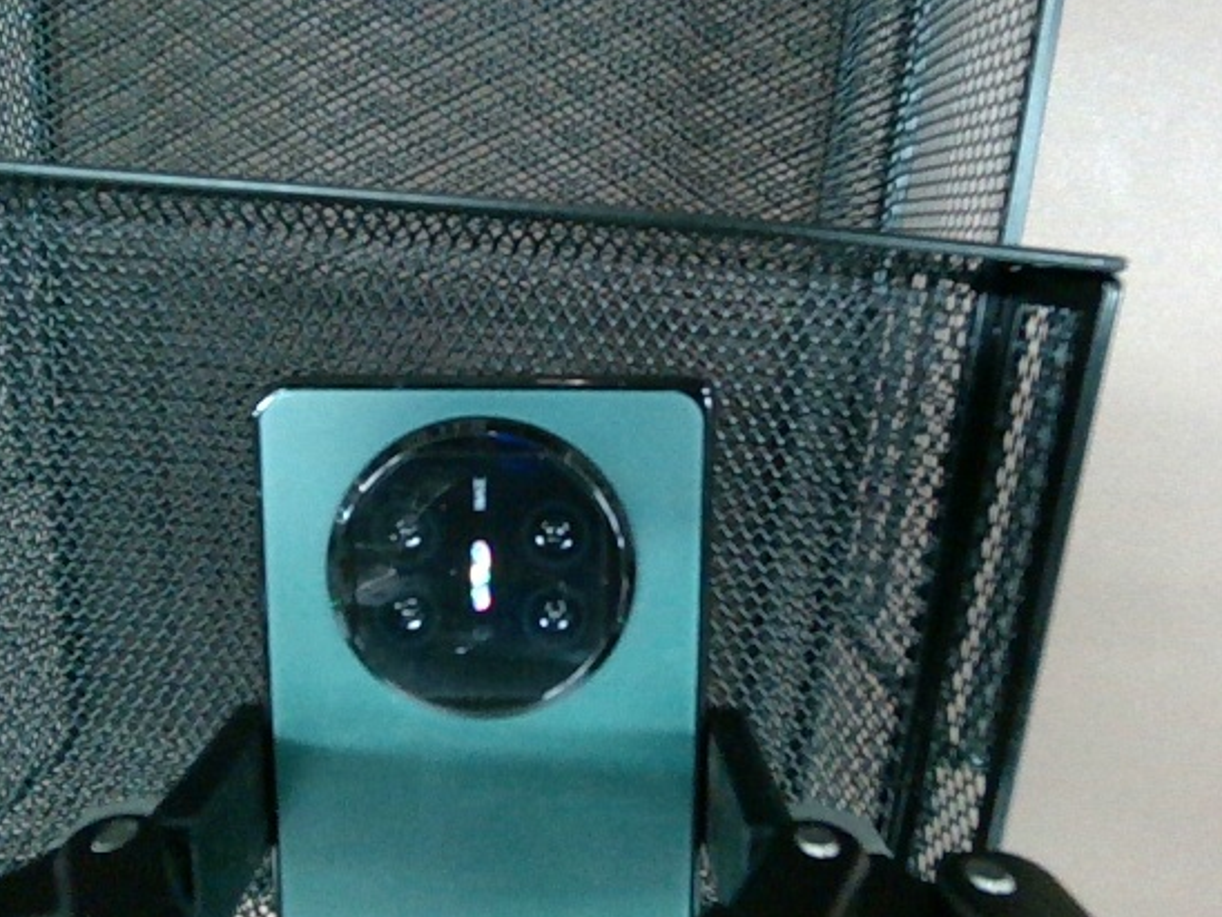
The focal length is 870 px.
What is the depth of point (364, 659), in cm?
13.4
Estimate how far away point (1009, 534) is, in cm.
13.5
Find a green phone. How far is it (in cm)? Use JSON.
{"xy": [487, 547], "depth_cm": 13.2}
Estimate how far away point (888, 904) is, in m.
0.104
